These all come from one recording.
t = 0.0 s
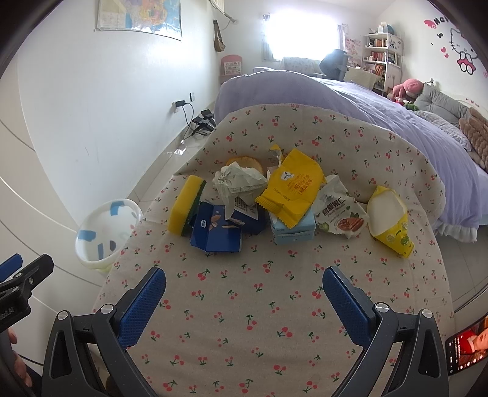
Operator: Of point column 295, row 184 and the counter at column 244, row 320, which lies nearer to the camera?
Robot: counter at column 244, row 320
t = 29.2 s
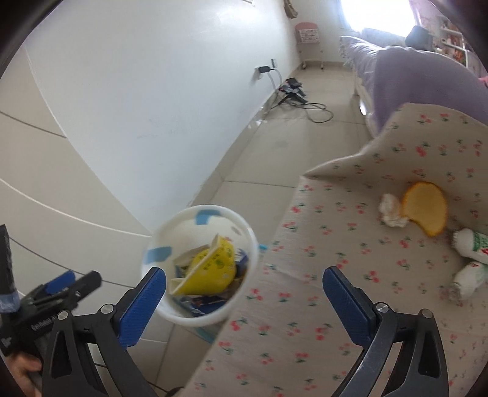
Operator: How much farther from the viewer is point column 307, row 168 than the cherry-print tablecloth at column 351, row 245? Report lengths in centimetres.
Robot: 54.4
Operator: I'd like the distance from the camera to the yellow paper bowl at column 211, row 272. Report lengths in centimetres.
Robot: 25.2
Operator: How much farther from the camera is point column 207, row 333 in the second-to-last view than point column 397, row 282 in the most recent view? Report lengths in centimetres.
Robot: 3.8
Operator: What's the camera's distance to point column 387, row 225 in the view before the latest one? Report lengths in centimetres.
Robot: 22.9
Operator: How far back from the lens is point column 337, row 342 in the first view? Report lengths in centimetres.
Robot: 16.1
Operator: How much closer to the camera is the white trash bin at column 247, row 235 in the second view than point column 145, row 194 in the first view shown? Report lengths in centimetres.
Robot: 64.0
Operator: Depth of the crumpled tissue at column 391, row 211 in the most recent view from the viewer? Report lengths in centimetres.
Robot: 17.5
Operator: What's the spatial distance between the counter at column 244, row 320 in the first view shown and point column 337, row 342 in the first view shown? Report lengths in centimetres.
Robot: 11.4
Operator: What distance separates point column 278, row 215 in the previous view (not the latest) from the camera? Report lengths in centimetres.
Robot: 21.3
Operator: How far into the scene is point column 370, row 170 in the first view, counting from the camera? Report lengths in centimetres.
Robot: 27.2
